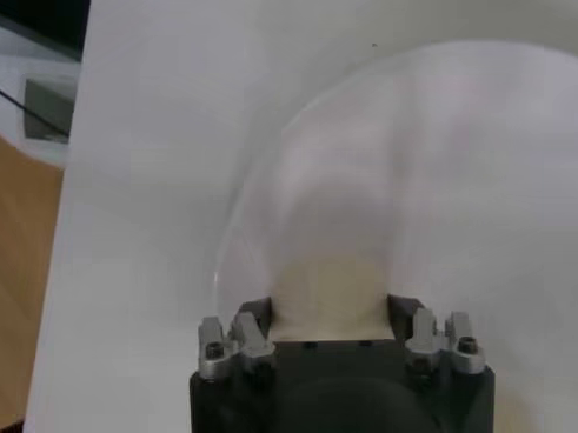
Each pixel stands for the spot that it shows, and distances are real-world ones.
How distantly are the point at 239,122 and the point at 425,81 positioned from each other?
12.4 cm

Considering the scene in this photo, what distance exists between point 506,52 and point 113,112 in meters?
0.262

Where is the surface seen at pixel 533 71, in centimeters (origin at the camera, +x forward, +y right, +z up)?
(22.7, 15.1, 9.0)

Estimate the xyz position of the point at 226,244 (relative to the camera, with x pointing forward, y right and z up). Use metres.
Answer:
(0.241, -0.037, -0.017)

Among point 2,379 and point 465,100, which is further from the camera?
point 2,379

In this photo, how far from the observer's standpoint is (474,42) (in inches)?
8.94

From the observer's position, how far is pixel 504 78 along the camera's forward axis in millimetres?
231

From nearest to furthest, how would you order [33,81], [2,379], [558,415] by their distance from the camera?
[558,415], [33,81], [2,379]

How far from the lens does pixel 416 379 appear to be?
0.144 meters

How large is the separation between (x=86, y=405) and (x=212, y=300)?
0.114 metres

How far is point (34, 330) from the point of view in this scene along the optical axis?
114.9cm

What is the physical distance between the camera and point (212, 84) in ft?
0.897

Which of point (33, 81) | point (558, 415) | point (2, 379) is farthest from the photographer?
point (2, 379)

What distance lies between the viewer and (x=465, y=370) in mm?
144

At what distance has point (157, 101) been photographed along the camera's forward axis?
10.94 inches

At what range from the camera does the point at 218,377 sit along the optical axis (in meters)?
0.149

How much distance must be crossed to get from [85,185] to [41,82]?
2.467 feet

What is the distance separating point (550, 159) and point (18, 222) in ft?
4.351

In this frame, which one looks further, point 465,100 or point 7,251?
point 7,251

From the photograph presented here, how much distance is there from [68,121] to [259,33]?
2.838 feet

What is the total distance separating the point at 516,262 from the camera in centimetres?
23.7

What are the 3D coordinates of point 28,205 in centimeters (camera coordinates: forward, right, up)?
(116.7, -74.1, 3.1)
